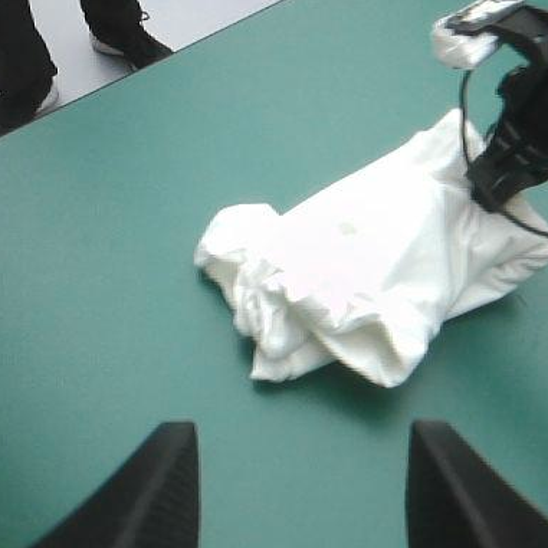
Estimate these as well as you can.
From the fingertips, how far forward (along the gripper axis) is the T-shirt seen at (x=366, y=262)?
371 millimeters
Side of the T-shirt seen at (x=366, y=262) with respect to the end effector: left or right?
Right
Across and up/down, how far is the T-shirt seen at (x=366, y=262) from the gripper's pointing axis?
Right: 47 millimeters, down: 91 millimeters
